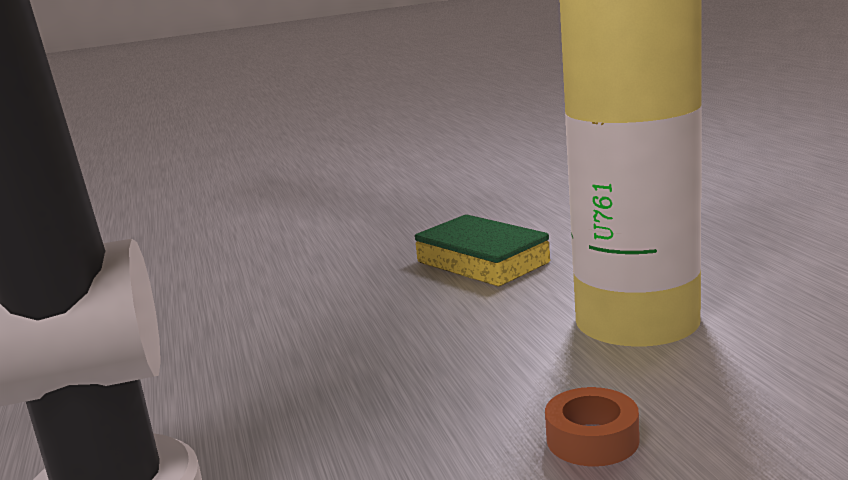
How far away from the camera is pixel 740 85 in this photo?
1.366 meters

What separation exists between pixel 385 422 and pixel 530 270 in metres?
0.245

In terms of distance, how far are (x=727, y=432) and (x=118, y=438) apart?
1.060ft

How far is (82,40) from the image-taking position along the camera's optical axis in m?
3.268

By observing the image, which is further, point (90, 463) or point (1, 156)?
point (90, 463)

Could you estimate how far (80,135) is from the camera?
1.558 m

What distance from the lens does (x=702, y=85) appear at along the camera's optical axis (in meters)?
1.398

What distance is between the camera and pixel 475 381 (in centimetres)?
56.6

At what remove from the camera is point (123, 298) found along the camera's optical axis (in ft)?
1.267

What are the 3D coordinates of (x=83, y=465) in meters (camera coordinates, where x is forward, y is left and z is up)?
(0.410, 0.161, -0.107)

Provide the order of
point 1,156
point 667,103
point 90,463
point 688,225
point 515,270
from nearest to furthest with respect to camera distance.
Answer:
point 1,156
point 90,463
point 667,103
point 688,225
point 515,270

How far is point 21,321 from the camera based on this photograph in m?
0.378

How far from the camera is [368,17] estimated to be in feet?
10.661

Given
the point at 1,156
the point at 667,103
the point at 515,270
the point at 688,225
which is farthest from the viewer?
the point at 515,270

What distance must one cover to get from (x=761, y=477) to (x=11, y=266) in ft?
1.218

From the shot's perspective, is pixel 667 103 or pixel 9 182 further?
pixel 667 103

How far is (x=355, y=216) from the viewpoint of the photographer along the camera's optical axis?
93.1 cm

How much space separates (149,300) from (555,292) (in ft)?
1.145

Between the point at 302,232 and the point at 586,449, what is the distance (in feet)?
1.637

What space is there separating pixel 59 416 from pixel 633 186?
1.169ft

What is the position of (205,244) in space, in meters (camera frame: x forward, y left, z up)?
(0.894, 0.226, -0.005)

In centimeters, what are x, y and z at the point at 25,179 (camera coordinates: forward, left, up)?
(34.5, 15.9, 2.4)

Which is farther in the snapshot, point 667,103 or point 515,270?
point 515,270
